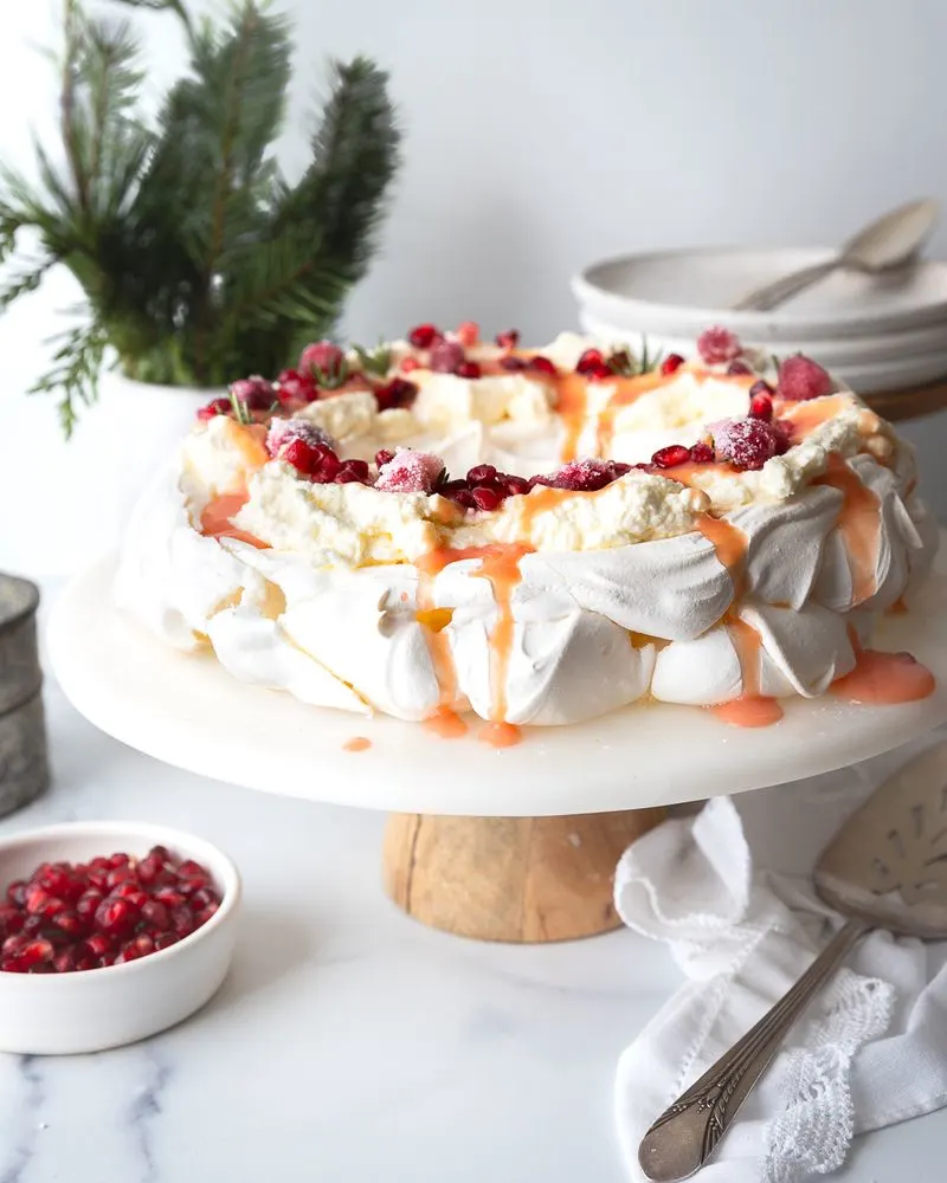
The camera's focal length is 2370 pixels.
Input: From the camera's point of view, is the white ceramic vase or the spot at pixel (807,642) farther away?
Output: Seen from the camera, of the spot at pixel (807,642) and the white ceramic vase the further one is the white ceramic vase.
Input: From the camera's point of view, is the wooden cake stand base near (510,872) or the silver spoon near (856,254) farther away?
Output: Seen from the camera, of the silver spoon near (856,254) and the wooden cake stand base near (510,872) the further one is the silver spoon.
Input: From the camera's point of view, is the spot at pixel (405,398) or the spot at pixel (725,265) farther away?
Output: Seen from the camera, of the spot at pixel (725,265) and the spot at pixel (405,398) the further one is the spot at pixel (725,265).
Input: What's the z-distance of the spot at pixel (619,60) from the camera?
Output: The image puts the spot at pixel (619,60) at a depth of 1125 mm.
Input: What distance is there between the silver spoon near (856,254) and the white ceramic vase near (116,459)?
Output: The 3D distance between the silver spoon near (856,254) and the white ceramic vase near (116,459) comes to 341 mm.
